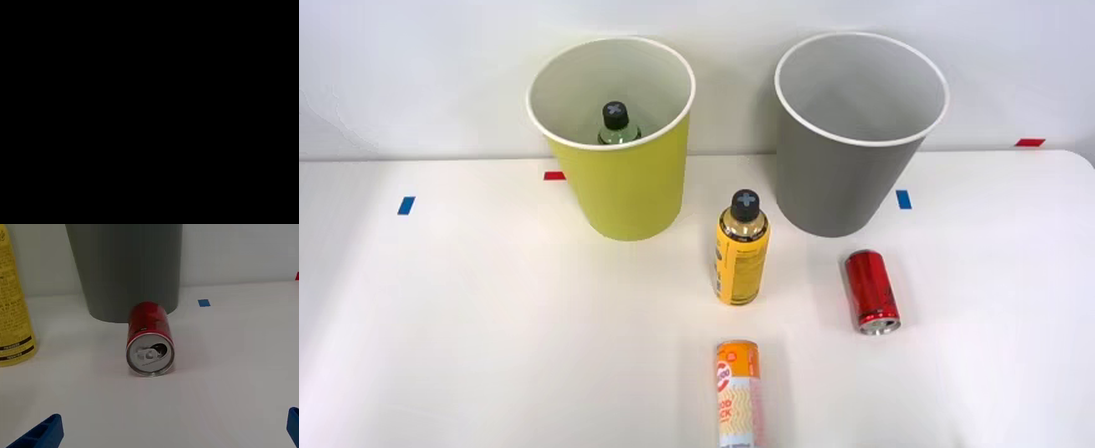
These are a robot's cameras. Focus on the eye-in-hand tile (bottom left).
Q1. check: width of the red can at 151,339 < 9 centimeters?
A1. Yep.

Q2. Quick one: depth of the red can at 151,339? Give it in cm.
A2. Roughly 32 centimeters.

